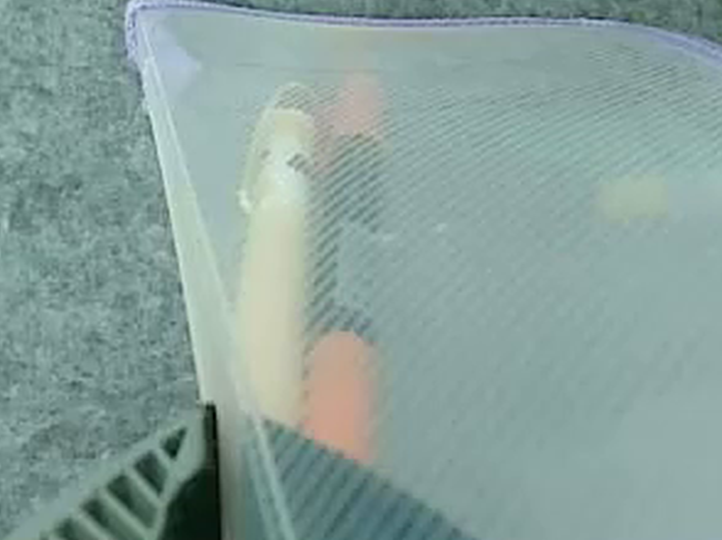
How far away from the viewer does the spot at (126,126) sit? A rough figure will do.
25 centimeters
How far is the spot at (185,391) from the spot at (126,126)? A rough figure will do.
6 centimeters
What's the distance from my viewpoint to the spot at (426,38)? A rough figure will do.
26 centimeters
